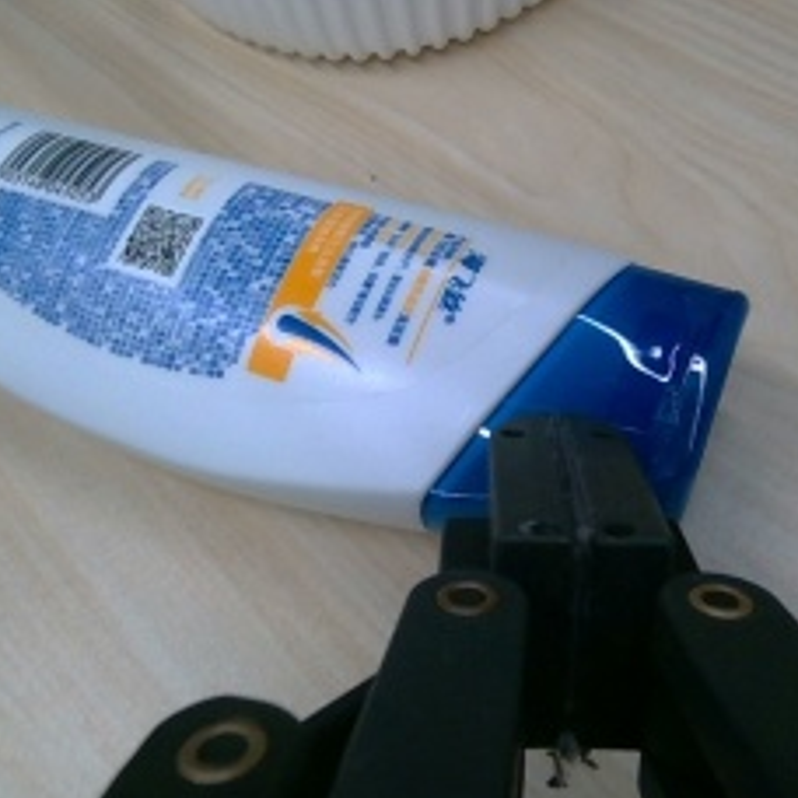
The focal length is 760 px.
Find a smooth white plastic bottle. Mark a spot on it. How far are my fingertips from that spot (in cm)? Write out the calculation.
Where the fingertips would meet: pixel (535, 460), depth ≈ 11.2 cm
Smooth white plastic bottle: pixel (292, 330), depth ≈ 12.1 cm
Forward = object depth - fingertip depth = 12.1 - 11.2 = 0.9 cm
Right of the fingertips ≈ -3.8 cm
Down from the fingertips ≈ -2.0 cm
Total distance = √(forward² + right² + down²) = √(0.9² + (-3.8)² + (-2.0)²) = 4.4 cm
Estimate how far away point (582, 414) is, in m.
0.10
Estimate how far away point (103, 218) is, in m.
0.13
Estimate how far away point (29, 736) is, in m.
0.13
